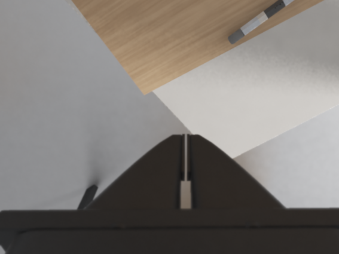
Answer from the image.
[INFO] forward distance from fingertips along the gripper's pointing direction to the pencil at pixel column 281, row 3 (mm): 123
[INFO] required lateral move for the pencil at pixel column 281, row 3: right
